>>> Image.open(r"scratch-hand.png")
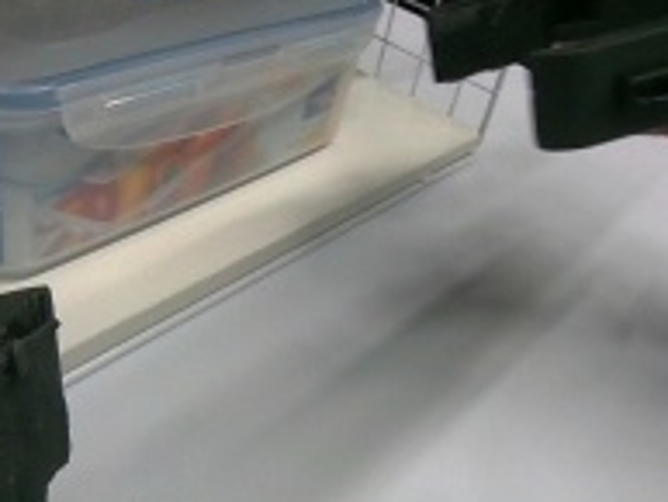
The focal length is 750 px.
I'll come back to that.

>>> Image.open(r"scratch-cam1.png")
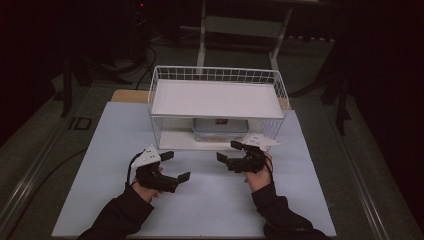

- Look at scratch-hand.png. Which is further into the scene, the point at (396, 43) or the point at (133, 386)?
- The point at (396, 43), it's more distant.
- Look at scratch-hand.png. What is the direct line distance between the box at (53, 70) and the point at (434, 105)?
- 0.271 m
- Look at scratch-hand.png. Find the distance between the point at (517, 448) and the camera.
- Depth: 0.245 m.
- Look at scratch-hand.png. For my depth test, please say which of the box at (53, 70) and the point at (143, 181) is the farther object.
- The point at (143, 181) lies farther out.
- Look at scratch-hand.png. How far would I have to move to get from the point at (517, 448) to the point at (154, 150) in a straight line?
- It comes to 0.156 m.
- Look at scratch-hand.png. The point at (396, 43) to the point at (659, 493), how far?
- Roughly 0.349 m in a straight line.
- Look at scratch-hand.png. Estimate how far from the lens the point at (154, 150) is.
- The depth is 0.254 m.
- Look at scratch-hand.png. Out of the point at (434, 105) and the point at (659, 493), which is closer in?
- The point at (659, 493) is nearer the lens.
